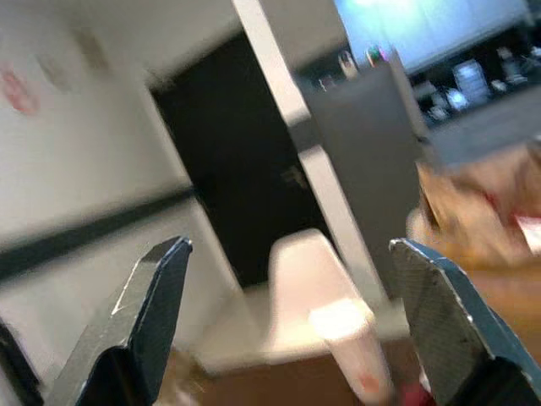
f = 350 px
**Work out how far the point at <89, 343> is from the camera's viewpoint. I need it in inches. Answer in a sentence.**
From where the picture was taken, the point at <89, 343> is about 2.6 inches away.

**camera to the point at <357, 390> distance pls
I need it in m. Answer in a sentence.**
The z-distance from the camera to the point at <357, 390> is 0.515 meters.

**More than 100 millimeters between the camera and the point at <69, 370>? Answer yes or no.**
no

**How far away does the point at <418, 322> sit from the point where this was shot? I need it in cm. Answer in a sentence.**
Along the camera's viewing axis, the point at <418, 322> is 9.2 centimeters out.

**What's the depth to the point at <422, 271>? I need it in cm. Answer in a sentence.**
From where the picture was taken, the point at <422, 271> is about 9.1 centimeters away.

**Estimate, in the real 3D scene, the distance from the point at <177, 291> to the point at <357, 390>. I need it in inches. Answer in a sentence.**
The vector from the point at <177, 291> to the point at <357, 390> has a length of 20.4 inches.

